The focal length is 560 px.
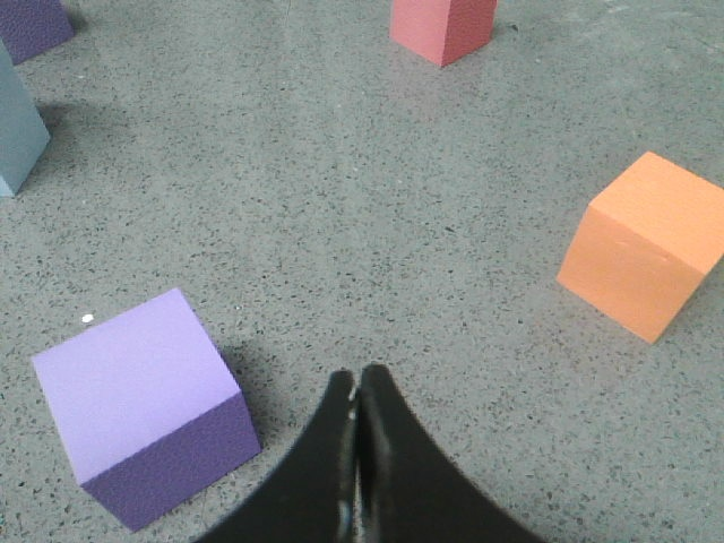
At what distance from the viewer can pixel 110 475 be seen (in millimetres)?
196

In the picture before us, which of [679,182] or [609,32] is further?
[609,32]

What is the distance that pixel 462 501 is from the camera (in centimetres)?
7.0

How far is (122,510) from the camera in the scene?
21.7cm

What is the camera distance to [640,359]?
11.44 inches

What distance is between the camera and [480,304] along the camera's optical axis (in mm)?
311

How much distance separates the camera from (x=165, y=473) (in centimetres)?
21.8

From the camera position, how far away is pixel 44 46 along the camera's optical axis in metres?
0.467

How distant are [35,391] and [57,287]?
0.064m

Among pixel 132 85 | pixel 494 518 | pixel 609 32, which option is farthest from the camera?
pixel 609 32

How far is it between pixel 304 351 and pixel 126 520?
10.9 centimetres

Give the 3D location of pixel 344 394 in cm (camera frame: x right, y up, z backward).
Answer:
(-0.3, -2.5, -10.1)

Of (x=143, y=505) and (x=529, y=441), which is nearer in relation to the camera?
(x=143, y=505)

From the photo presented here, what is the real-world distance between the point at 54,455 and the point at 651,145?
414 millimetres

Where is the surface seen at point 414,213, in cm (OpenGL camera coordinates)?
(3.6, 2.9, -35.6)

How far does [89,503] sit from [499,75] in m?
0.406

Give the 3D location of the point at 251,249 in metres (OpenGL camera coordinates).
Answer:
(-0.064, 0.005, -0.335)

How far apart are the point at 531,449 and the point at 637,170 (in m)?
0.153

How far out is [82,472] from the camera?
0.192m

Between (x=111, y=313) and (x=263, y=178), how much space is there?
0.130 meters

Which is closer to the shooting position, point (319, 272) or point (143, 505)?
point (143, 505)

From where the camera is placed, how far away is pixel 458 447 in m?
0.260

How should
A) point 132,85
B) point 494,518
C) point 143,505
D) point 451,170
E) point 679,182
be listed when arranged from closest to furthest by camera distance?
point 494,518 → point 143,505 → point 679,182 → point 451,170 → point 132,85
